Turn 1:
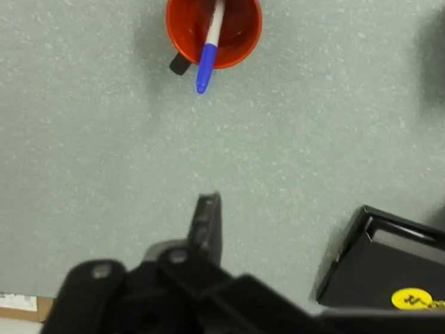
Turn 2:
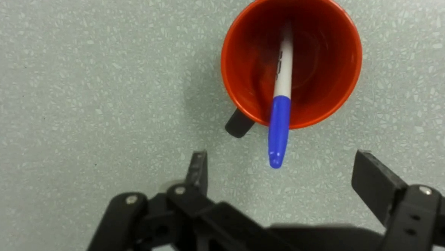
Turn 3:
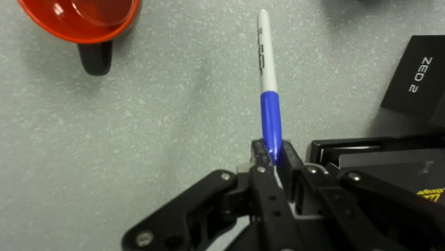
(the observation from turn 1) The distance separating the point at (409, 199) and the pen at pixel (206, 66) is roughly 32.1 cm.
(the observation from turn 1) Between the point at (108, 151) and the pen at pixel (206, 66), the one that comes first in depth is the pen at pixel (206, 66).
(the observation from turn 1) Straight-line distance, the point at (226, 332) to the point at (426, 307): 55.9 cm.
